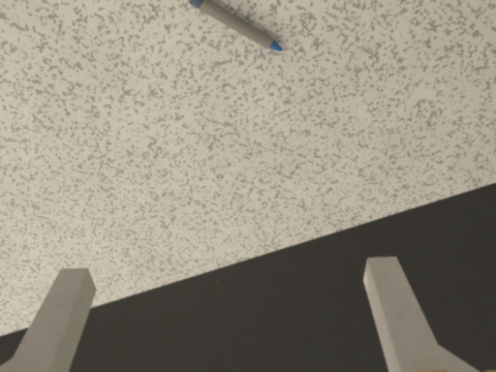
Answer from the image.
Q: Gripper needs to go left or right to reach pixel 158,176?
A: Left.
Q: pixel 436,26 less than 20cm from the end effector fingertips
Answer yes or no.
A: No.
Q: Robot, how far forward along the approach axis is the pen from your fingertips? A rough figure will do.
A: 26cm.
